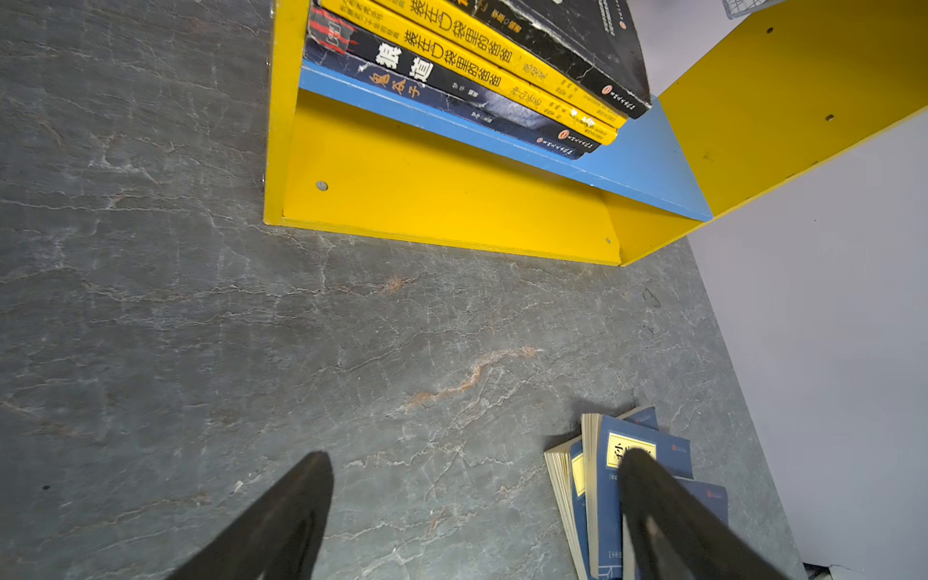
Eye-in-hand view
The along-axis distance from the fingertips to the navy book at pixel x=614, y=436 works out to 17.7cm.
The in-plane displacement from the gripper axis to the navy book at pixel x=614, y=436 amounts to 15.4cm right and 19.9cm down.
